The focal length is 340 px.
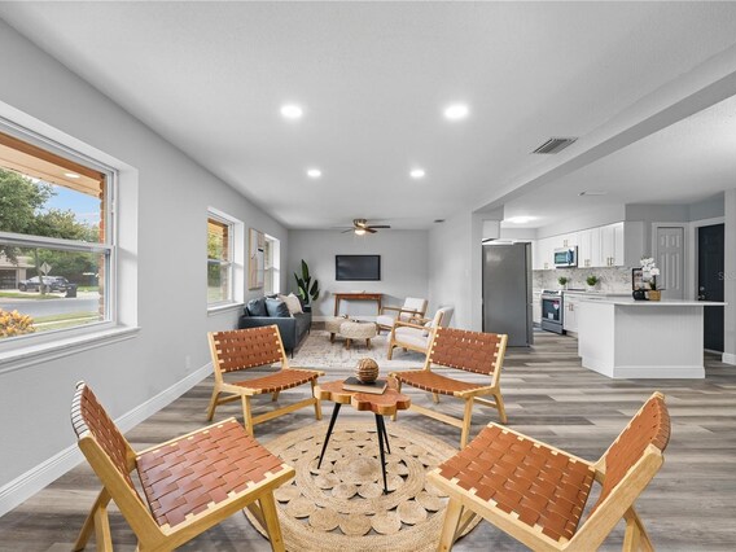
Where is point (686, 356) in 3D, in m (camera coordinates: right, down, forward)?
(3.76, 0.96, 4.28)

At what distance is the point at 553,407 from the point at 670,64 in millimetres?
2656

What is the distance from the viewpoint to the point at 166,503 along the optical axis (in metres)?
1.19

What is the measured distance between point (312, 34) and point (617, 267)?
279 inches

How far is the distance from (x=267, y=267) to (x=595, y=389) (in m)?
6.01

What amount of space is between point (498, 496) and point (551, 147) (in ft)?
9.87

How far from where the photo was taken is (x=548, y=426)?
2.76 metres

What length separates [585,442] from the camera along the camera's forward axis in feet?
8.29

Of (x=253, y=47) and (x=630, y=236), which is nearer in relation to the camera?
(x=253, y=47)

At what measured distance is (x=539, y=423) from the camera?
9.31 ft

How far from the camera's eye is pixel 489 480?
136 centimetres

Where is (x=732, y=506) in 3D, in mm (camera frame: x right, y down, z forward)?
(1891, 1196, 1890)

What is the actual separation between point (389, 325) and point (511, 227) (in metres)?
4.22

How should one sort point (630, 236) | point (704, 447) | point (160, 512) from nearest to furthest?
point (160, 512) → point (704, 447) → point (630, 236)

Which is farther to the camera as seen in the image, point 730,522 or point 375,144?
point 375,144

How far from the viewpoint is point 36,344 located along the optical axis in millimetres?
1903

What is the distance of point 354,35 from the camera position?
5.59ft

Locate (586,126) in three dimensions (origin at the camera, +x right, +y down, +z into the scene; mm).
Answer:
(1721, -1188, 2812)

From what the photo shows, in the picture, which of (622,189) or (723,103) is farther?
(622,189)

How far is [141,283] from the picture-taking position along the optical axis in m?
2.64

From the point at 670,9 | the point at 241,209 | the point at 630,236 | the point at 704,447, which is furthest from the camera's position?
the point at 630,236

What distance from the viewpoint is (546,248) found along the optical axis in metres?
8.28

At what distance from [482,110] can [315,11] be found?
146 cm
